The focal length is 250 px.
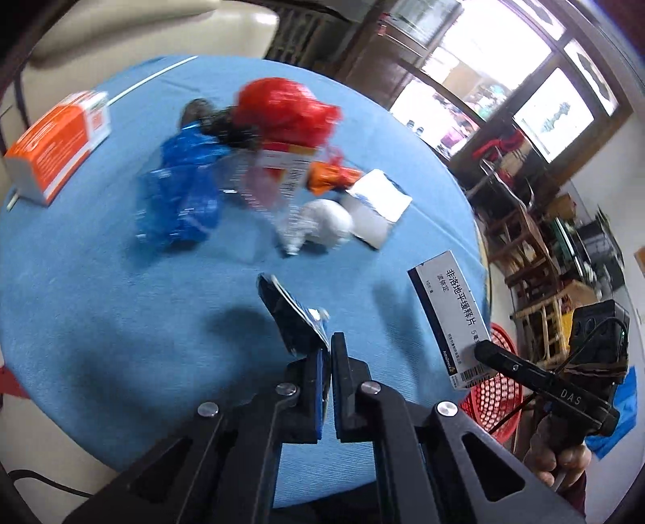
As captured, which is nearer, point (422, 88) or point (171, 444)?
point (171, 444)

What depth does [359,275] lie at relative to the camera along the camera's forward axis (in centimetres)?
26.3

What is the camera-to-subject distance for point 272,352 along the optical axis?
19.2 centimetres

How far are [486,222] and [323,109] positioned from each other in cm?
248.0

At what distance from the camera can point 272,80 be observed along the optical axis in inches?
5.36

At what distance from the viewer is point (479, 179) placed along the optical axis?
6.849 feet

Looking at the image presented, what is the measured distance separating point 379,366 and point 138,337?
0.215 meters

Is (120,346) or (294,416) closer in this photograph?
(294,416)

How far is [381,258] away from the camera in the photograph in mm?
288

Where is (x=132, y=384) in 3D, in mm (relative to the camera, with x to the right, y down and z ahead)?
(-143, 81, 133)

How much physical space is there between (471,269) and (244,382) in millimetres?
379

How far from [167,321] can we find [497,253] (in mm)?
2144

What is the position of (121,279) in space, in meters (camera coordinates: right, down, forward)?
(-0.174, 0.002, 0.163)

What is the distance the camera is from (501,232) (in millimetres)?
1855

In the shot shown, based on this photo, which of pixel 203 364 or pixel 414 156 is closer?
pixel 203 364

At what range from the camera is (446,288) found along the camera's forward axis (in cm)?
21.9

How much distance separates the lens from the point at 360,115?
19.75 inches

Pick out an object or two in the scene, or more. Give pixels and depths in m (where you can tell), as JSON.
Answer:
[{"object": "long white medicine box", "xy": [451, 318], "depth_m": 0.214}, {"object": "white paper ball", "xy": [324, 224], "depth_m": 0.215}, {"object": "torn blue carton", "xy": [291, 318]}, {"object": "red plastic bag", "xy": [282, 107], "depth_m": 0.140}, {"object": "crumpled blue plastic bag", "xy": [182, 198], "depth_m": 0.160}, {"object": "orange box", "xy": [57, 141]}]
